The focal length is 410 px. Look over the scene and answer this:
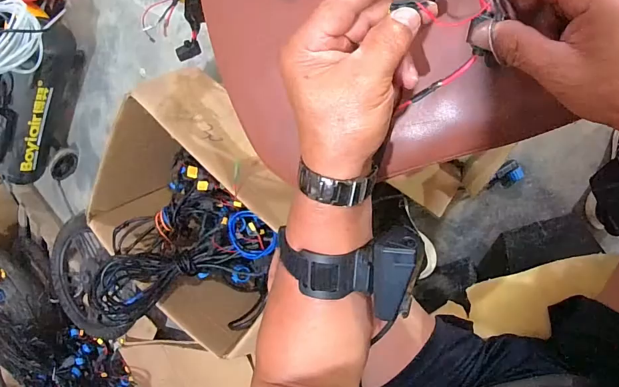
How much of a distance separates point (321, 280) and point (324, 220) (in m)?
0.047

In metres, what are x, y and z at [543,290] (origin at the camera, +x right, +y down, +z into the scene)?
(0.305, 0.140, 0.475)

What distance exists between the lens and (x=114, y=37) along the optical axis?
99.4 centimetres

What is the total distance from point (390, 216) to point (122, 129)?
0.526 metres

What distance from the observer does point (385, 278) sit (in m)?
0.288

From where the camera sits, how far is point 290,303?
1.018 ft

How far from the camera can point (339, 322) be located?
0.309 metres

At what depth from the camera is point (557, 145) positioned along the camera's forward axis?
672 millimetres

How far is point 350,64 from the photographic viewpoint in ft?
0.754

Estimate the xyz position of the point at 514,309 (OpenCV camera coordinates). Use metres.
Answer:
(0.267, 0.165, 0.489)

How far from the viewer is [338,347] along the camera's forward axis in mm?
312

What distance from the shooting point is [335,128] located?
0.787ft

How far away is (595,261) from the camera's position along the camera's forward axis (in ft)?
1.503

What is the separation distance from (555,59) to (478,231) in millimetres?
632

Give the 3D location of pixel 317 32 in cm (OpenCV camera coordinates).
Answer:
(0.2, -9.4, 22.9)
